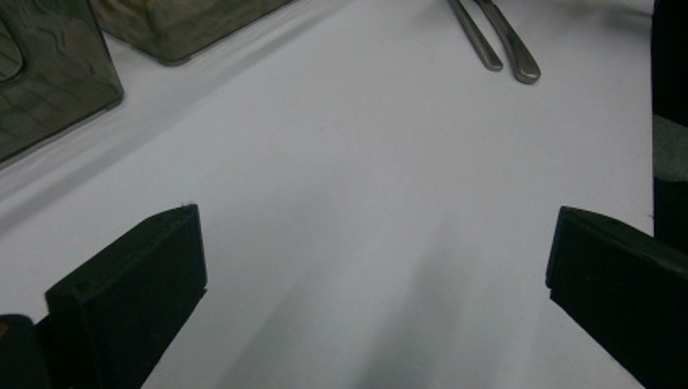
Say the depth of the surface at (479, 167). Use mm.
Roughly 191 millimetres from the viewpoint.
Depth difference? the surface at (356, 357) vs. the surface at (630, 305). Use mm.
Just about 59 millimetres.
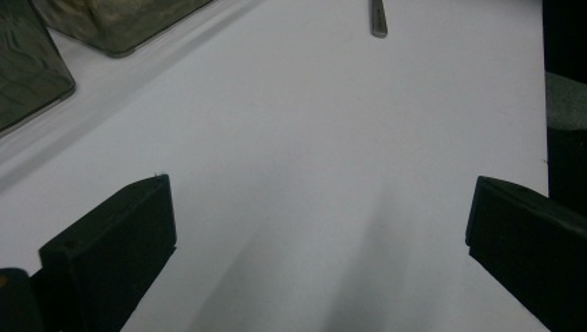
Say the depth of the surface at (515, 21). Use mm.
Roughly 287 millimetres from the viewpoint.
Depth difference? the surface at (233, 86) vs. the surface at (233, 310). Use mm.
Just about 77 millimetres.
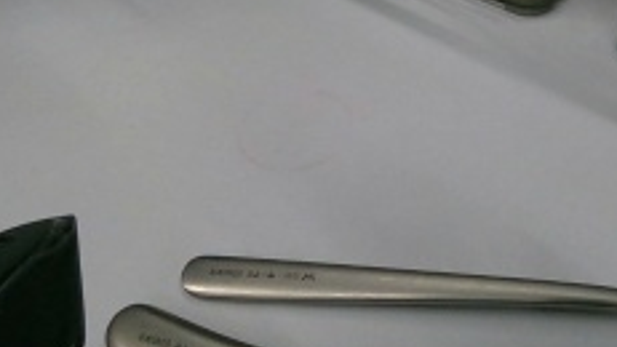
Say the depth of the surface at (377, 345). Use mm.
Roughly 142 millimetres from the viewpoint.
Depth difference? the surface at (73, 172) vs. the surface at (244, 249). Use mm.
Just about 31 millimetres.
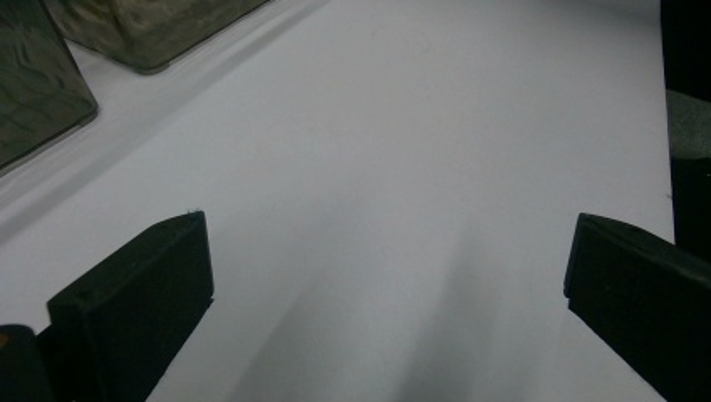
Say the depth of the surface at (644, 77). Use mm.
Roughly 244 millimetres from the viewpoint.
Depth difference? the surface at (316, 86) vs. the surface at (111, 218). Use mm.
Just about 63 millimetres.
